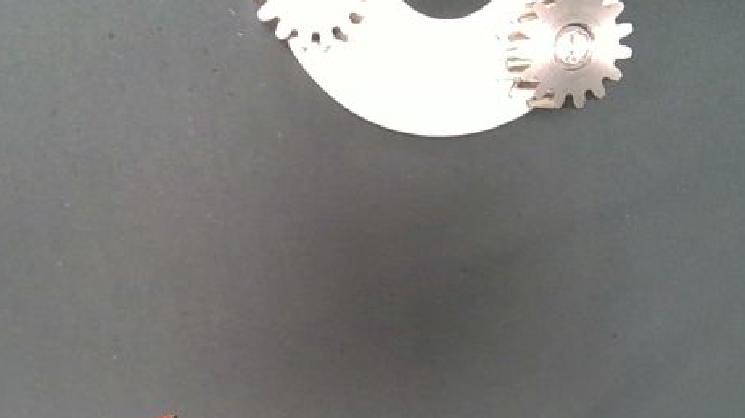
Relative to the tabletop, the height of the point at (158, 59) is 0mm.
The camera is 270mm above the tabletop.
